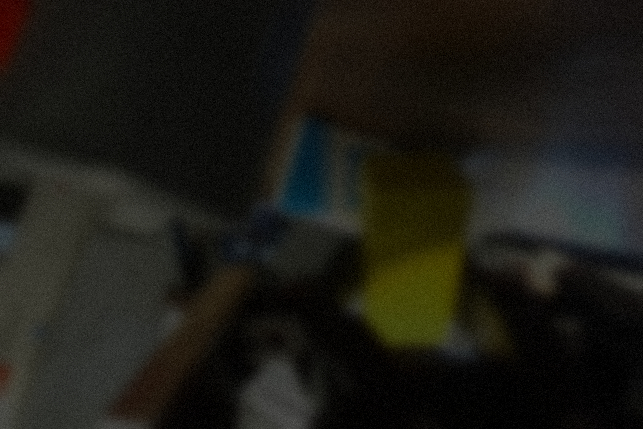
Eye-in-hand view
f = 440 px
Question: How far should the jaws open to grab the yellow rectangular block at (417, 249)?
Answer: Looks like 3 cm.

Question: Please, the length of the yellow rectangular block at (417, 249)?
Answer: around 7 cm

